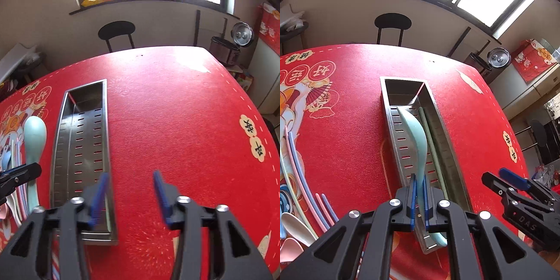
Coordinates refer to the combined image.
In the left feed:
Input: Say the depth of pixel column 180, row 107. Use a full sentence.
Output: The range from the camera to pixel column 180, row 107 is 0.254 m.
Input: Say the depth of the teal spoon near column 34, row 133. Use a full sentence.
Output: The range from the camera to the teal spoon near column 34, row 133 is 0.125 m.
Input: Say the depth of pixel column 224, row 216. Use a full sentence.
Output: The range from the camera to pixel column 224, row 216 is 0.059 m.
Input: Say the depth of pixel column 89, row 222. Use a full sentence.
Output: The range from the camera to pixel column 89, row 222 is 0.063 m.
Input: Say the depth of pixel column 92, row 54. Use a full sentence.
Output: The range from the camera to pixel column 92, row 54 is 0.946 m.
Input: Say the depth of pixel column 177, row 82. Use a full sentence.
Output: The range from the camera to pixel column 177, row 82 is 0.291 m.
